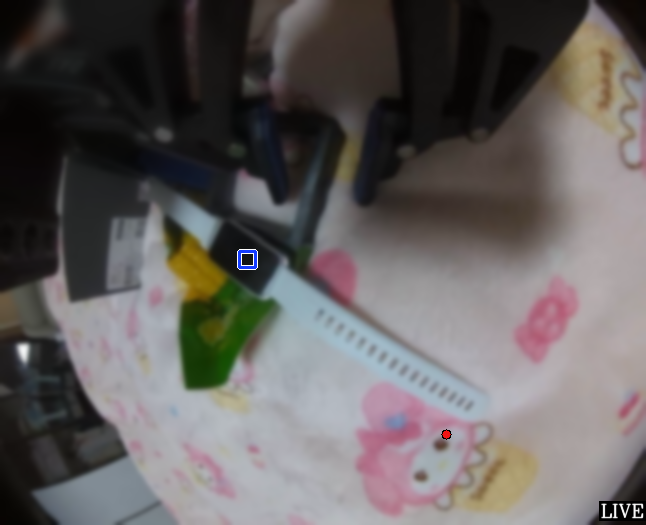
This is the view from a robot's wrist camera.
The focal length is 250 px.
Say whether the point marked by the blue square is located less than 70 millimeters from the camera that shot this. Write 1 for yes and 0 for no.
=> 0
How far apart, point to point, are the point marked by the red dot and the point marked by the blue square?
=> 123 millimeters.
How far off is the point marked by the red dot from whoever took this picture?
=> 81 millimeters.
